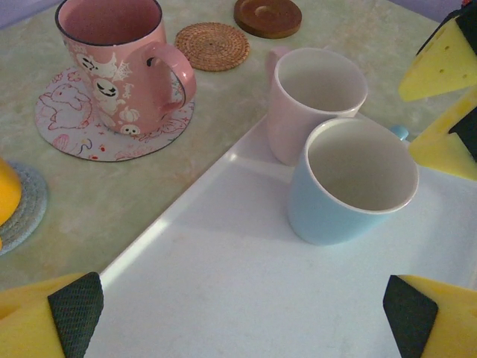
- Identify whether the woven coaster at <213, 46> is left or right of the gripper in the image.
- Easy: left.
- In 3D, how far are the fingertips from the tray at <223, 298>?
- It's 17.3 cm.
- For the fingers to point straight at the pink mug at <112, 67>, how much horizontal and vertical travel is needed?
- 11.1 cm left and 3.5 cm up.
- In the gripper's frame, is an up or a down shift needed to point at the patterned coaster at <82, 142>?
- It's down.
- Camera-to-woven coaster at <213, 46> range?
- Roughly 41.8 cm from the viewpoint.
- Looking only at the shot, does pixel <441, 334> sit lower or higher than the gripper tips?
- In the shot, pixel <441, 334> appears lower than the gripper tips.
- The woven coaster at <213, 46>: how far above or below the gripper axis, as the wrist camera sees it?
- A correction of 3.4 cm up.
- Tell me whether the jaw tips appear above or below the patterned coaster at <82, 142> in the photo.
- The jaw tips appear below the patterned coaster at <82, 142> in the photo.
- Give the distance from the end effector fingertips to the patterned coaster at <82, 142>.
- Close to 29.2 cm.
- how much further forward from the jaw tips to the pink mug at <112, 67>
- About 18.8 cm.
